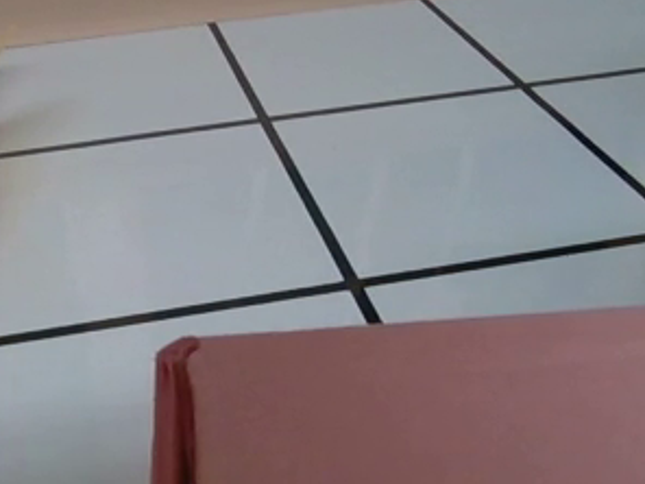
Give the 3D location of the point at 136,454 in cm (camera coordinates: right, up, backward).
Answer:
(-4.1, -4.7, -18.5)

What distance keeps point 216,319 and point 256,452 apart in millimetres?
151

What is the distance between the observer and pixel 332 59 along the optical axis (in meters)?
0.360

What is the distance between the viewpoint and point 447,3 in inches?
16.29

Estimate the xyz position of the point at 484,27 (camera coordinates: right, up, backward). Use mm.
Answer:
(68, 91, -389)

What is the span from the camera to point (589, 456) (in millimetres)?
76

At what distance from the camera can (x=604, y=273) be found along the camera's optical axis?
246 millimetres

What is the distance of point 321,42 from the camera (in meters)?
0.375

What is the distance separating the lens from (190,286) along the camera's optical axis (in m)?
0.235

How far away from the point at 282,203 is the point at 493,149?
0.256ft

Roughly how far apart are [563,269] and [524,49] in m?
0.152

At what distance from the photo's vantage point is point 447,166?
292 mm

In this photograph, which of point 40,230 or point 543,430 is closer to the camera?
point 543,430

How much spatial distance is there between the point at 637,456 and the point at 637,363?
0.012 m

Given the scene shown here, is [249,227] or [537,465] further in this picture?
[249,227]

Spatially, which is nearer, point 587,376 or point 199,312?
point 587,376

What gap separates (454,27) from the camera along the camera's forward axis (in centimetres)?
38.9

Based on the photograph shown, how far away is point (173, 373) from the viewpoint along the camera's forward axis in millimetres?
83

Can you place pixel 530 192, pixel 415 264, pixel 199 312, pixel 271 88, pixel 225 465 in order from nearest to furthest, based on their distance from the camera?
pixel 225 465 < pixel 199 312 < pixel 415 264 < pixel 530 192 < pixel 271 88

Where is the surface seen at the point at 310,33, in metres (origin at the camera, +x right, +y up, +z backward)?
(-0.006, 0.089, -0.382)

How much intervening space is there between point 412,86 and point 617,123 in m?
0.074

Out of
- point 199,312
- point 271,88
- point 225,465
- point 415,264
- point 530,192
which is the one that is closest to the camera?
point 225,465

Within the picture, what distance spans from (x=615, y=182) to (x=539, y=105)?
0.054 metres
